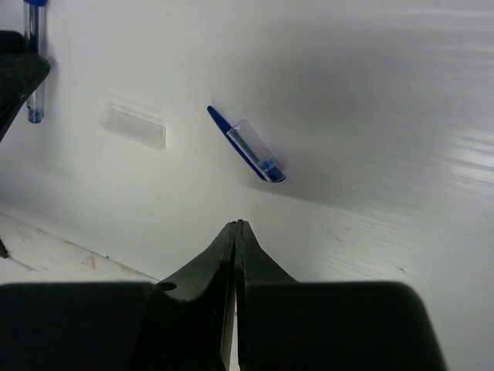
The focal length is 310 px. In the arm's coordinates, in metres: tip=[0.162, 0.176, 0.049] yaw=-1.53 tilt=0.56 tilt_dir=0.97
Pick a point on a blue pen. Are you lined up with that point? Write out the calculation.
Blue pen: pixel (241, 135)
Spot straight below the gripper: (261, 198)
Offset right in the picture: about -0.009 m
Offset up in the picture: about 0.037 m
Picture right, in the arm's axes = (cos(yaw), sin(yaw)) = (cos(-1.53), sin(-1.53)) = (0.041, -0.999)
Picture up, in the arm's axes = (-sin(yaw), cos(yaw)) = (0.999, 0.041)
Move = offset right * picture right + offset up * picture up = -0.009 * (0.041, -0.999) + 0.037 * (0.999, 0.041) = (0.037, 0.011) m
Goal = tip + move = (0.162, 0.176) + (0.037, 0.011) = (0.199, 0.187) m
Distance to move = sqrt(0.037^2 + 0.011^2) = 0.039 m
Lined up (within 0.02 m)? 0.039 >= 0.02, so no
